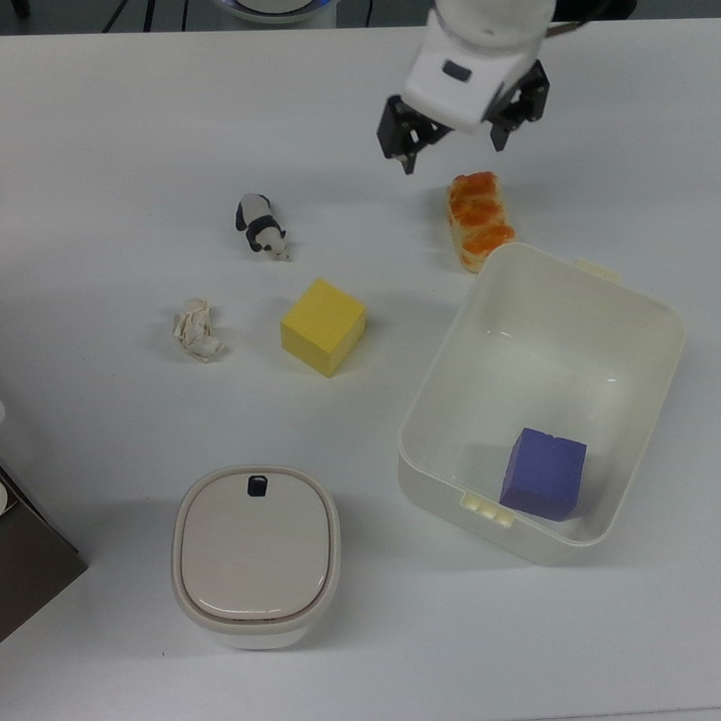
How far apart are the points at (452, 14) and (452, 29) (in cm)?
1.2
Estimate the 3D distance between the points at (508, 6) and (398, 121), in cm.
17.4
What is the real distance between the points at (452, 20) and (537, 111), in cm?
19.5
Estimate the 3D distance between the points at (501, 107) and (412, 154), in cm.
11.0
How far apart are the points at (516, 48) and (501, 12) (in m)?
0.04
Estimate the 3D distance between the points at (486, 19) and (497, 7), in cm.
1.9
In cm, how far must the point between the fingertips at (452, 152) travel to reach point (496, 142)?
4.4
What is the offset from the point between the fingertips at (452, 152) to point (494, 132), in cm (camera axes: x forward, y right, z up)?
-0.3, 4.0, 1.9
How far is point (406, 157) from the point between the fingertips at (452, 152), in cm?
5.8
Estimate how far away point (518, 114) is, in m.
0.82
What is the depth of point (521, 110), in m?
0.82
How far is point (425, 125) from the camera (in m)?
0.80
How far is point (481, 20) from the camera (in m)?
0.63
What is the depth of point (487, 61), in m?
0.66
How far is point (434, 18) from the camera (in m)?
0.66
